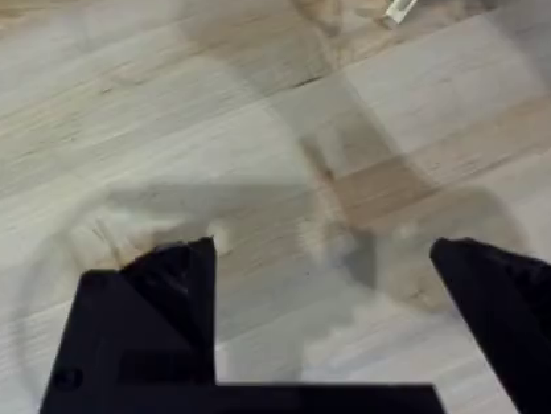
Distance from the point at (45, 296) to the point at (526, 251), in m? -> around 0.423 meters
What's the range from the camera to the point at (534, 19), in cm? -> around 48.0 centimeters
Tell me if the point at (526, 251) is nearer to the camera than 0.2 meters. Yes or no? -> no
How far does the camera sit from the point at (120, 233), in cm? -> around 39.7 centimeters
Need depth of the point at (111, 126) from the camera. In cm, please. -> around 40.2 centimeters
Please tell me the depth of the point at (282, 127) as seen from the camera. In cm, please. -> around 42.9 centimeters
